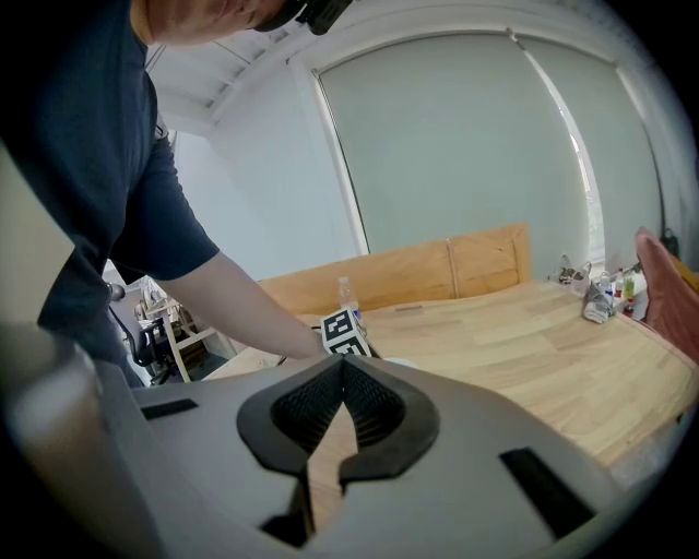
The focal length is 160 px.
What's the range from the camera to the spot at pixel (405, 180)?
851 mm.
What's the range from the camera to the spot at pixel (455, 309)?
578 mm.
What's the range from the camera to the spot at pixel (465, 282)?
677 mm.
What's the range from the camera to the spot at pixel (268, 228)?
1079 mm.
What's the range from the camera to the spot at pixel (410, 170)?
830 mm.
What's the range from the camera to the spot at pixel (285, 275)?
1012 mm.
